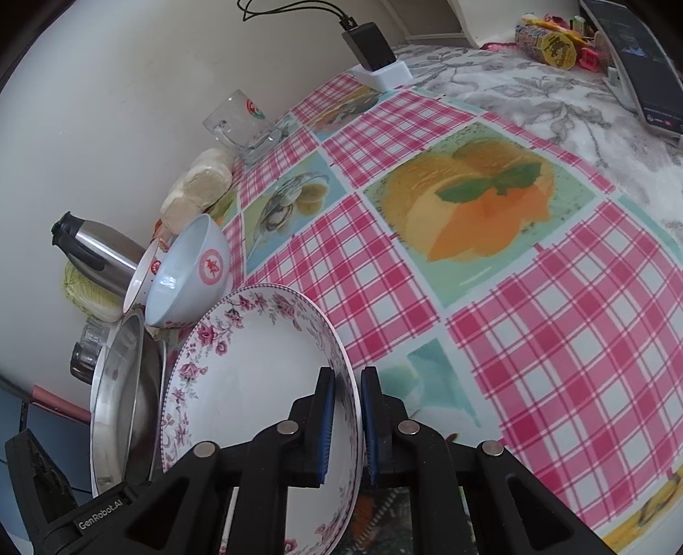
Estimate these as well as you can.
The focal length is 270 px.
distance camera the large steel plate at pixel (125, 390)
About 25.1 centimetres from the camera.

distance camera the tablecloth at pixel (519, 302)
About 10.1 centimetres from the camera.

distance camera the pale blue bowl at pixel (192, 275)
About 17.9 centimetres from the camera.

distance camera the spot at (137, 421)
About 13.7 centimetres from the camera.

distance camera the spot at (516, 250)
About 11.2 centimetres from the camera.

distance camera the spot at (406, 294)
About 13.6 centimetres from the camera.

